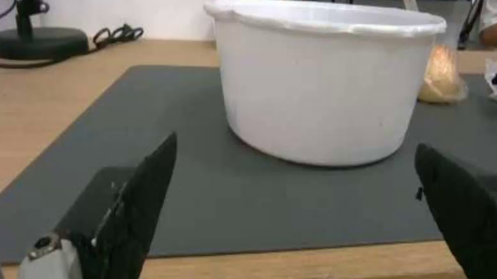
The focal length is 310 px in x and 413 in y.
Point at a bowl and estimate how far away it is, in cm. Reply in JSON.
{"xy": [321, 82], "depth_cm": 24.4}
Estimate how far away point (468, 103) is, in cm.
44.5
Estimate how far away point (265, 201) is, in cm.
23.7
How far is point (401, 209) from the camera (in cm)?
23.6
